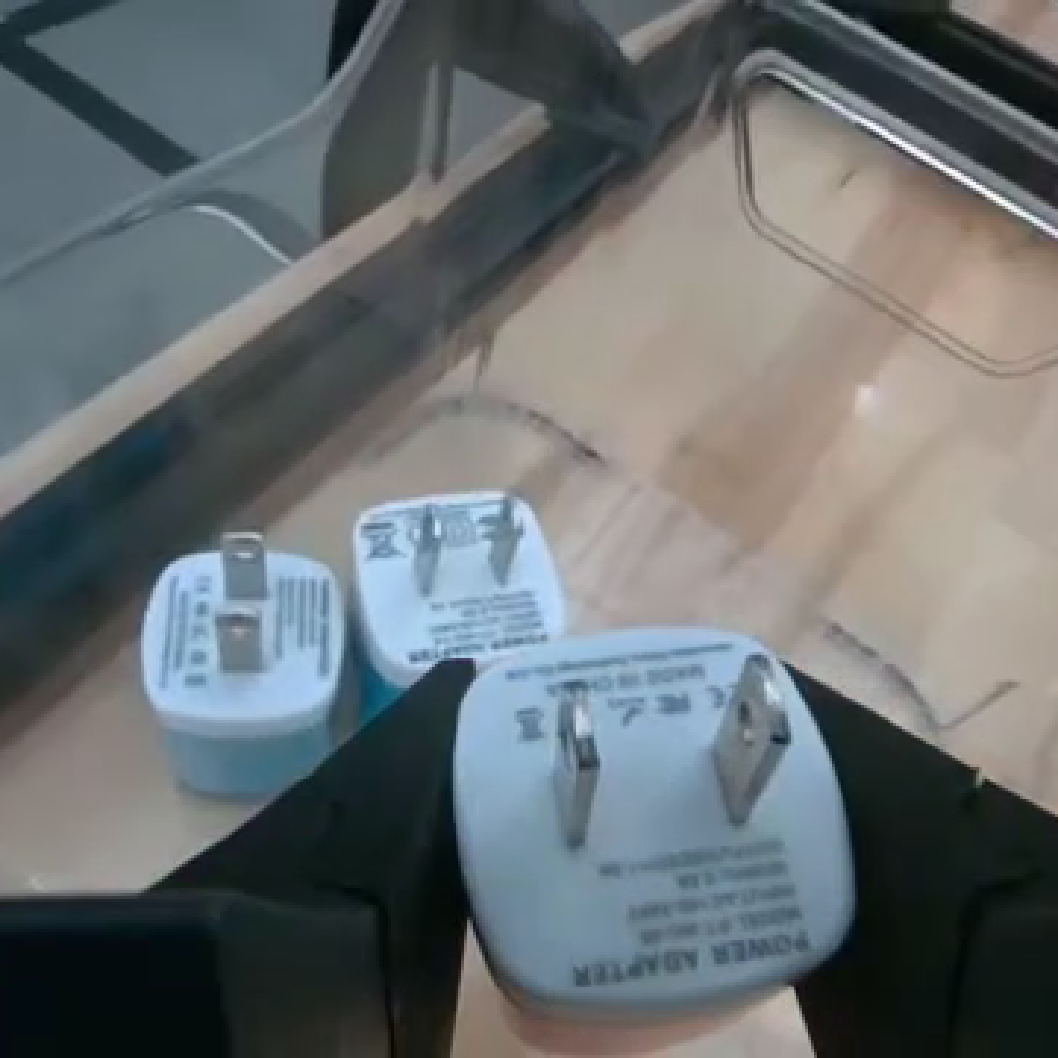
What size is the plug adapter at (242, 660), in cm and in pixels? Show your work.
Real size ≈ 4.6 cm
Endpoints: (242, 533), (242, 797)
Apparent size = 797 − 533 = 264 px
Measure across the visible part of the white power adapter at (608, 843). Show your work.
Real size ≈ 3.0 cm
Endpoints: (464, 875), (840, 792)
Apparent size = √((840 − 464)² + (875 − 792)²) = 385 px
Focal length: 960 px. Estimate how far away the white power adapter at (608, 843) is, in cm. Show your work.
Depth = focal length × real size ÷ apparent size = 960 × 3.0 ÷ 385 = 7.5 cm
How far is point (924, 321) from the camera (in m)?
0.283
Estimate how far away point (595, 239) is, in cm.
27.2
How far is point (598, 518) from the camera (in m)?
0.218
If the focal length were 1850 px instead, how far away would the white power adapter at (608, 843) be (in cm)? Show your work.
Depth = focal length × real size ÷ apparent size = 1850 × 3.0 ÷ 385 = 14.4 cm
